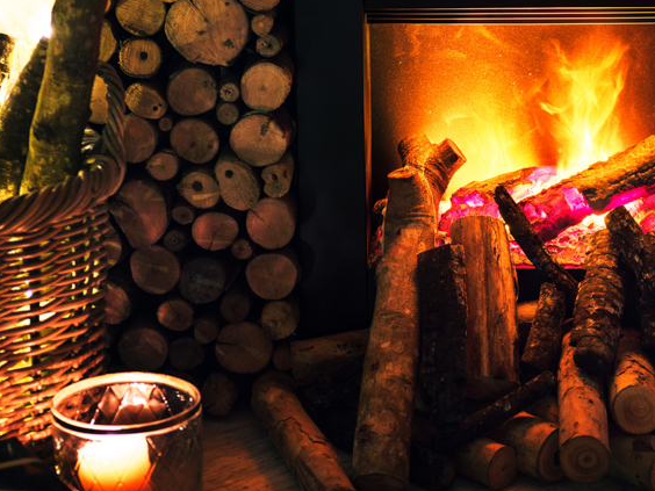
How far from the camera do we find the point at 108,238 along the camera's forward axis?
7.50 feet

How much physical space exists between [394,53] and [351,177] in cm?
56

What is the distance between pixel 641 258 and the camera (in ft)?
6.76

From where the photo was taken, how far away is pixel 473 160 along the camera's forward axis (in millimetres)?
2731

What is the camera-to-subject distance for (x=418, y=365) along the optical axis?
1972 mm

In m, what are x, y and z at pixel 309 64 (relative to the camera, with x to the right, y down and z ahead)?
(-0.05, -0.55, 2.29)

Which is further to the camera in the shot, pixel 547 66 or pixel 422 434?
pixel 547 66

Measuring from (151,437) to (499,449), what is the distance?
89cm

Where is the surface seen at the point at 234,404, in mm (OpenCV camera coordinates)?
(-294, 503, 2384)

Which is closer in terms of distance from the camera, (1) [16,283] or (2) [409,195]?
(1) [16,283]

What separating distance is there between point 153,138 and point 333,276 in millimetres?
686

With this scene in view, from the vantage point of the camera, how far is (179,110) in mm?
2248

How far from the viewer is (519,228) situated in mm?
2256

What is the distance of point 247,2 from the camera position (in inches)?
85.0

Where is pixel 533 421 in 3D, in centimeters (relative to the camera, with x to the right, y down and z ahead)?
(52, 45, 188)

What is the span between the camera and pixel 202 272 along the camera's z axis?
2.30m

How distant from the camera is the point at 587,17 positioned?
2262mm

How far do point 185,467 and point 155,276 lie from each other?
1049mm

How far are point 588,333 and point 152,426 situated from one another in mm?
1168

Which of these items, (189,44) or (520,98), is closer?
(189,44)

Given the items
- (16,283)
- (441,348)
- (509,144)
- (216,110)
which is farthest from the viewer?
(509,144)

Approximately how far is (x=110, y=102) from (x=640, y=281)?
1461 mm

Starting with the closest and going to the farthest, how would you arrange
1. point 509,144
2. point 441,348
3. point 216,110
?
point 441,348 → point 216,110 → point 509,144
